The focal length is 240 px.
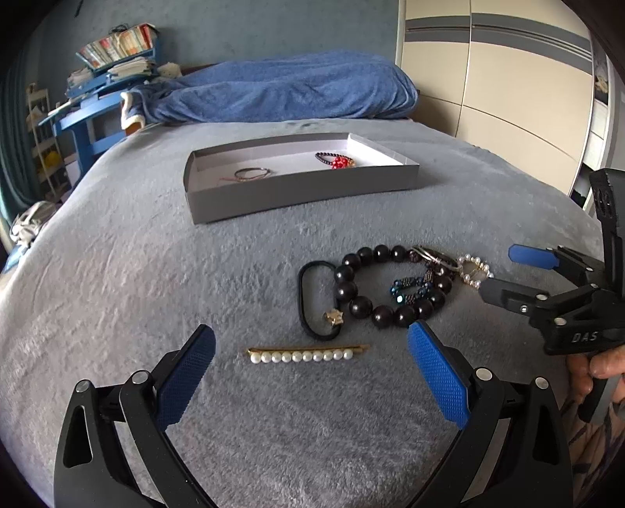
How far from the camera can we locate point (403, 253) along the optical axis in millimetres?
183

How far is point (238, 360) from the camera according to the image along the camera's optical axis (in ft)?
0.39

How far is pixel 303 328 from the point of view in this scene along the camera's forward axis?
0.14 meters

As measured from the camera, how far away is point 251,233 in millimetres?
210

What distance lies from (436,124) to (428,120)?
9.4cm

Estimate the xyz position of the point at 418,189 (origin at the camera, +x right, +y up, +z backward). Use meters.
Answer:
(0.152, 0.099, -0.313)

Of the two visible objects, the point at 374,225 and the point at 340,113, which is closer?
the point at 374,225

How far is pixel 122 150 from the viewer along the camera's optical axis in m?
0.46

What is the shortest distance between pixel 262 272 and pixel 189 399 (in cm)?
11.1

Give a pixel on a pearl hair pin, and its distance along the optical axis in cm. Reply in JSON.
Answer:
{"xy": [307, 354], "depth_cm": 12.3}

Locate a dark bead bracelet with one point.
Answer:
(363, 305)

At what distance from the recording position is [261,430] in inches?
3.50

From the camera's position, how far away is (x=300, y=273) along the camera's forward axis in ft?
0.56

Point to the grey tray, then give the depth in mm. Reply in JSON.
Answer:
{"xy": [297, 188], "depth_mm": 237}

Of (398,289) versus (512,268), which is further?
(512,268)

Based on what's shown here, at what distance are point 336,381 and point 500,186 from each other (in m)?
0.52

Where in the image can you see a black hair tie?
[309, 297]

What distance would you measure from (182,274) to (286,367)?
110mm

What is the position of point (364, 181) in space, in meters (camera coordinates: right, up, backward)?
(0.061, 0.090, -0.267)

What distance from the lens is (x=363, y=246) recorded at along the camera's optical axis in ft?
0.66

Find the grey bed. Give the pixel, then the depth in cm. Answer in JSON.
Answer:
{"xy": [156, 274], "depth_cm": 16.5}

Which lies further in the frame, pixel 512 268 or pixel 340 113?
pixel 340 113
